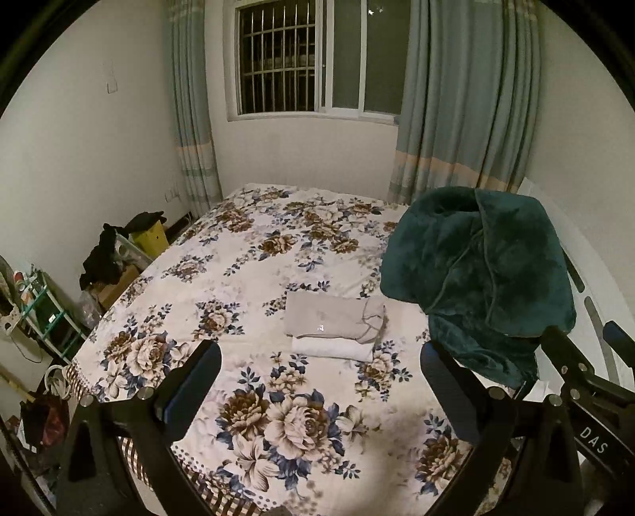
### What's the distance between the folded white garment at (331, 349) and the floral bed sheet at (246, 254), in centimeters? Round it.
roughly 57 cm

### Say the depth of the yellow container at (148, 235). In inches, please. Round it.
59 in, roughly.

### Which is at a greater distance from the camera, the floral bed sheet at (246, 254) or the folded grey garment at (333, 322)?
Looks like the floral bed sheet.

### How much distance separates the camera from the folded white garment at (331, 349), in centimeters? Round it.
Approximately 66 cm.

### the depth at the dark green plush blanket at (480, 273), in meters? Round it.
Around 0.75 m.

